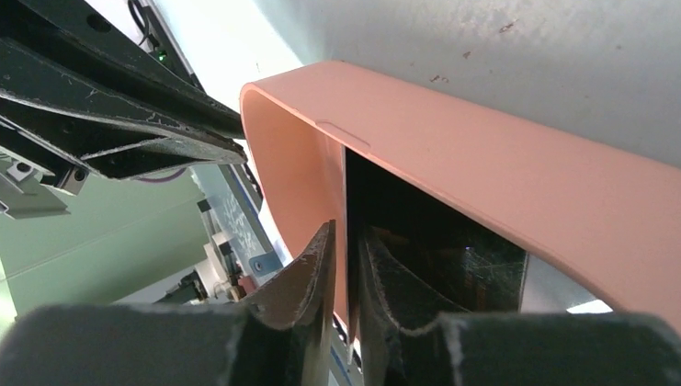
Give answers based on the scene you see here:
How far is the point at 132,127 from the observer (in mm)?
178

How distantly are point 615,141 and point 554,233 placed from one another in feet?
0.12

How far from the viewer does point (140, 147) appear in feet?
0.67

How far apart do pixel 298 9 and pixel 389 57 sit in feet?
0.23

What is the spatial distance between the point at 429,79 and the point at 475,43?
23 mm

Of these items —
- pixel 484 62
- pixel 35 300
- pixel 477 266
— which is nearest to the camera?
pixel 484 62

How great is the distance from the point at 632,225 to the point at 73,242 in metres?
1.89

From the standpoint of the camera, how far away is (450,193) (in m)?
0.08

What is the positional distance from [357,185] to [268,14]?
0.439ft

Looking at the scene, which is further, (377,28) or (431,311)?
(377,28)

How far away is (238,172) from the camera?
47.9cm

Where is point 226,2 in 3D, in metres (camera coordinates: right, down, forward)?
(-0.078, -0.130, 0.268)

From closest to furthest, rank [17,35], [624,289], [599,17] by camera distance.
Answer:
[624,289] < [599,17] < [17,35]

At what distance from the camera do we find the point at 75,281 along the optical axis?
1.79 m

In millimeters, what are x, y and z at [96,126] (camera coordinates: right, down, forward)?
(-116, -32, 190)

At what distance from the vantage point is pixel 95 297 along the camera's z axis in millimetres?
1958

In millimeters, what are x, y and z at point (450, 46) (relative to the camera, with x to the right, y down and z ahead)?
(32, -43, 114)

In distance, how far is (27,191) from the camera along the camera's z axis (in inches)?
35.97

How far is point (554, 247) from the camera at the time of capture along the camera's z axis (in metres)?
0.06

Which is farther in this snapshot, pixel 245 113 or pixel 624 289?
pixel 245 113

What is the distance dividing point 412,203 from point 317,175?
7.9cm

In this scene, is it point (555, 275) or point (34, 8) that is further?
point (34, 8)

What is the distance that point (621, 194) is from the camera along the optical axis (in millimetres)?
71
